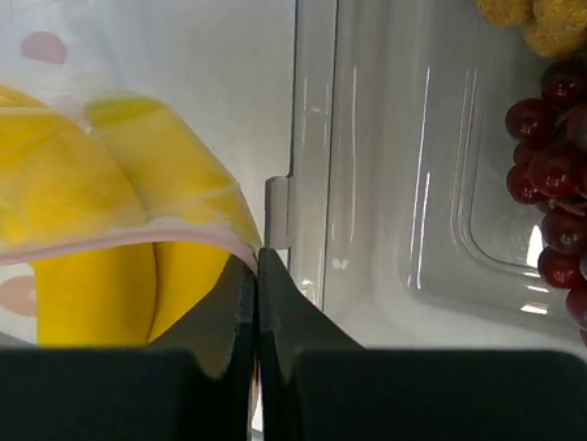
Prompt: Estimate the camera's range to the spot at pixel <448, 21>. Report lengths in cm. Reply in plain English.
Response: The spot at pixel <448, 21> appears at a camera distance of 26.0 cm.

Prompt: Where along the depth axis is the spot at pixel <371, 258>, counting from the camera, in cm? Reply in plain English.
Response: The distance between the lens and the spot at pixel <371, 258> is 31.5 cm.

Prompt: Is the spot at pixel <309, 223> more in the foreground than the spot at pixel <560, 26>? Return a boolean.
Response: False

